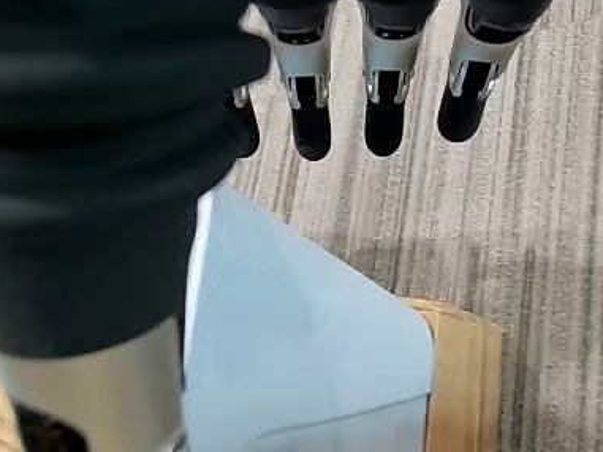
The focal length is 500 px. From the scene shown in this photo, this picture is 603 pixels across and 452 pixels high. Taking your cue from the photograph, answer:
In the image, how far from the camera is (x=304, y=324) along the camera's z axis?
22.5cm

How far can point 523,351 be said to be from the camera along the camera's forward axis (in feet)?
1.681

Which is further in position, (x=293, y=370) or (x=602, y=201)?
(x=602, y=201)

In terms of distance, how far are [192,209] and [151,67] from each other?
19 millimetres

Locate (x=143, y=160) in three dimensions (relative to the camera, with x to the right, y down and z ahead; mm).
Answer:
(-17, -7, 56)

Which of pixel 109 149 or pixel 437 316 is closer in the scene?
pixel 109 149

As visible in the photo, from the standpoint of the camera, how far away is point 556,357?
49.4cm

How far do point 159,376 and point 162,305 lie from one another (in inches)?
0.50

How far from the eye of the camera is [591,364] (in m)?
0.476

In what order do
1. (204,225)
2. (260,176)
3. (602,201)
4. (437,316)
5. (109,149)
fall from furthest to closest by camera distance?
(260,176) → (602,201) → (437,316) → (204,225) → (109,149)

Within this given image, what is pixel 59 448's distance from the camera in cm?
7.3

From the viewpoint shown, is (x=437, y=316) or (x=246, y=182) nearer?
(x=437, y=316)

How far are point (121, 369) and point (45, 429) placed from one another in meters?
0.015

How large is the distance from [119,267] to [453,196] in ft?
1.931

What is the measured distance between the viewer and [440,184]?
2.051 feet

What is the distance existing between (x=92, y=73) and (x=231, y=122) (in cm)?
1.9

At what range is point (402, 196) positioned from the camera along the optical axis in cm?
65.3

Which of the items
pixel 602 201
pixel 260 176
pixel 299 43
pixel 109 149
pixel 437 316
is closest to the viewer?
pixel 109 149

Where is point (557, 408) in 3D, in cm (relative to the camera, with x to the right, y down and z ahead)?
(25.9, 18.5, 48.0)

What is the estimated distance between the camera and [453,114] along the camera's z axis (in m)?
0.161

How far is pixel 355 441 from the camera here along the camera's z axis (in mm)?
261

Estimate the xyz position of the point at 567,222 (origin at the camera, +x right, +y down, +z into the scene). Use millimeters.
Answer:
(293, -4, 526)

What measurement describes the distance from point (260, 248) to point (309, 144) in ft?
0.164
